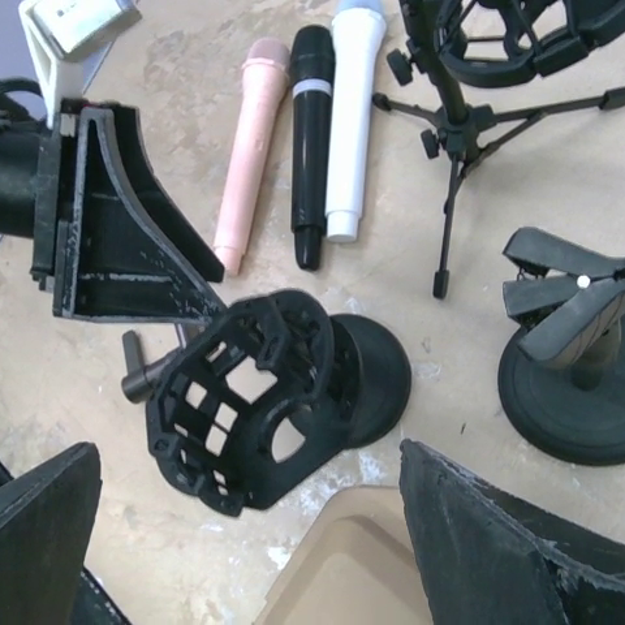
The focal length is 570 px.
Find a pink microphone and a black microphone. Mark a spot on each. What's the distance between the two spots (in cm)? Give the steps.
Pink microphone: pixel (268, 57), depth ~ 51.7 cm
Black microphone: pixel (314, 51), depth ~ 48.6 cm
Offset across the image ~ 3.9 cm
Depth offset = 51.7 - 48.6 = 3.1 cm
Straight-line distance = sqrt(offset across the image**2 + depth offset**2) = sqrt(3.9**2 + 3.1**2) = 5.0 cm
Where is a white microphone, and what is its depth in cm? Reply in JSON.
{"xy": [363, 35], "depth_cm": 46.7}
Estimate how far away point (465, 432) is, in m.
0.409
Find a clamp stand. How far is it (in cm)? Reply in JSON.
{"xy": [594, 371], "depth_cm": 35.3}
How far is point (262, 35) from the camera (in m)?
0.559
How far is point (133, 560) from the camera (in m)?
0.532
